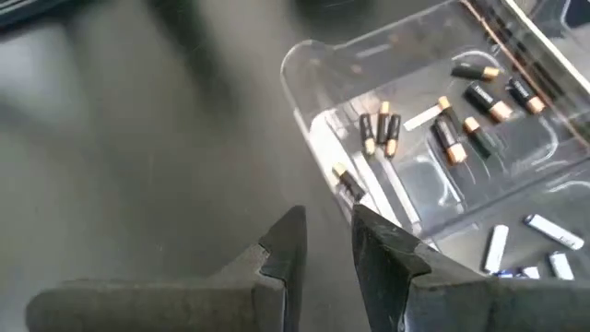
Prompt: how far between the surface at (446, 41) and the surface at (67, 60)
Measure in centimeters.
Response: 50.0 cm

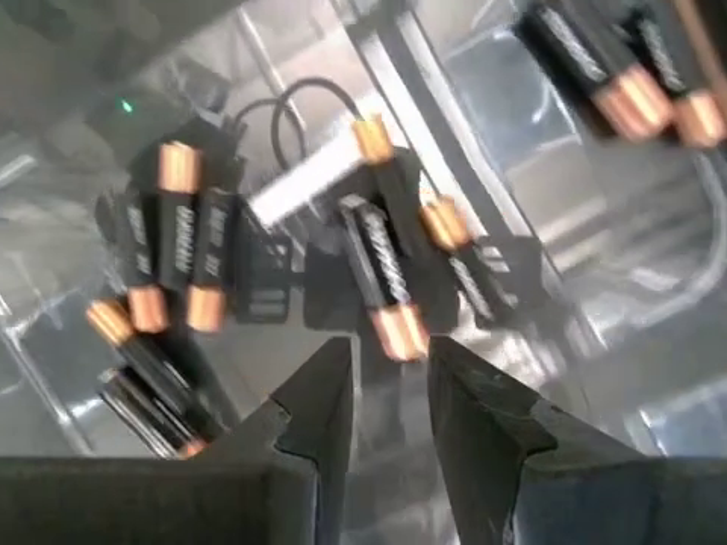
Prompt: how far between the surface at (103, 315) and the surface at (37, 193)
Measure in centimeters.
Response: 4.9 cm

